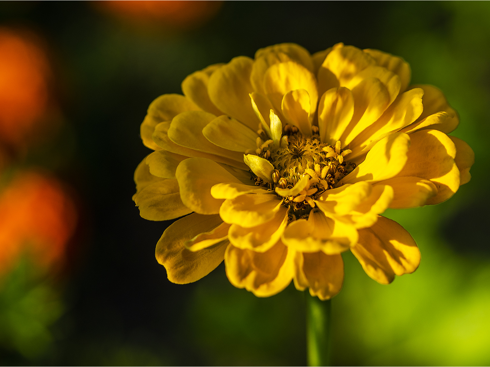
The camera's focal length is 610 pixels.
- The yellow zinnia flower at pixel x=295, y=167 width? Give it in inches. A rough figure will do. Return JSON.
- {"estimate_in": 3}
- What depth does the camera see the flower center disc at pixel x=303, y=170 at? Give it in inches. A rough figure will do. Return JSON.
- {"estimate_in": 5}
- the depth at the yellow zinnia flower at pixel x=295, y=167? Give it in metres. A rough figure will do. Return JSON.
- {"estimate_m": 0.13}
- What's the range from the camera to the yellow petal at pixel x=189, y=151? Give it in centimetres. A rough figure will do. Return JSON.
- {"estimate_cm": 13}
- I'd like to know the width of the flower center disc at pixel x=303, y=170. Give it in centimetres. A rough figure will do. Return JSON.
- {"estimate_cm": 2}
